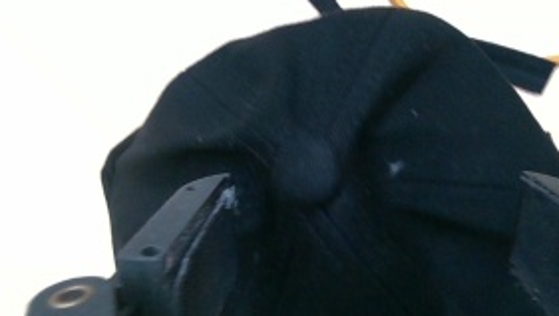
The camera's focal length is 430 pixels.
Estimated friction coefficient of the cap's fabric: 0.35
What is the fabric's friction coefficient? About 0.35
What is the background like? A plain, bright white surface
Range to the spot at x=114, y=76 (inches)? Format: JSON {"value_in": 10.3}
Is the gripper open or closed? The gripper is open.
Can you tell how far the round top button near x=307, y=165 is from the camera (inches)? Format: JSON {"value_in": 4.1}
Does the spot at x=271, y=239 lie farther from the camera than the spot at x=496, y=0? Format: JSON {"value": false}
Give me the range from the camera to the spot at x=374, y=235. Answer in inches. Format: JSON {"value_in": 4.2}
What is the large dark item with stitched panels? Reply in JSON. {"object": "baseball cap"}
